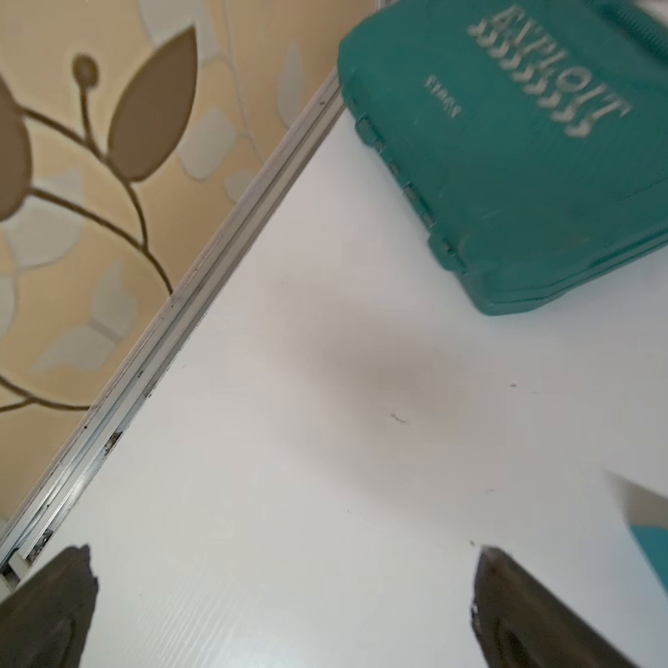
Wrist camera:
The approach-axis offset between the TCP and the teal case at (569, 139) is 0.19 meters.
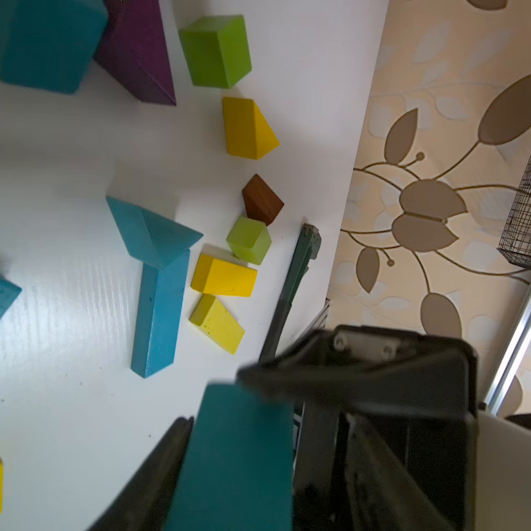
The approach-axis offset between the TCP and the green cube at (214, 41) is 0.15 meters.
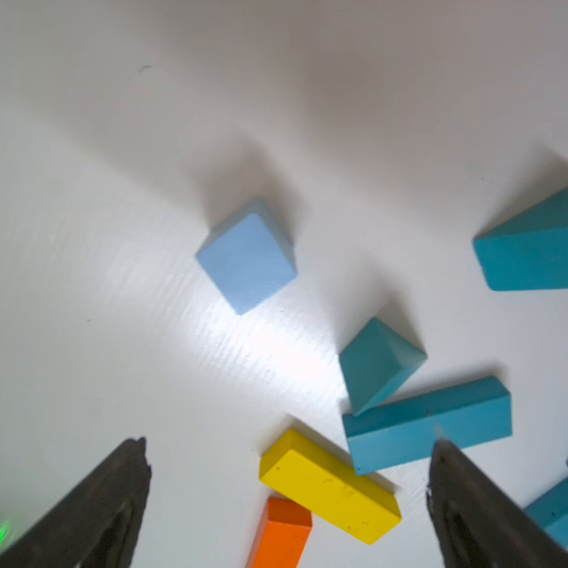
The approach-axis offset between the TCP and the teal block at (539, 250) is 0.07 meters.
